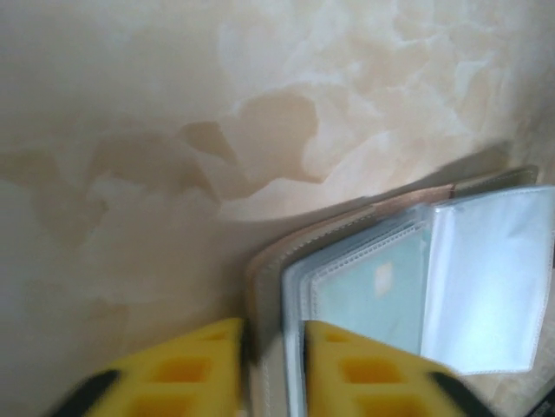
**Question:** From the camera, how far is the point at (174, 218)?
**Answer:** The point at (174, 218) sits about 8.3 centimetres away.

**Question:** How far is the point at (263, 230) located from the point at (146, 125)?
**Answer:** Around 4.3 centimetres, point to point.

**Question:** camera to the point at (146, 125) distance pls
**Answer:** 7.4 centimetres, roughly.

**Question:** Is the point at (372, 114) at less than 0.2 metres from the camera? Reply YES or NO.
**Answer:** YES

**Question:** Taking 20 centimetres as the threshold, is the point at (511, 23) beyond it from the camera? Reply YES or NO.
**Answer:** NO

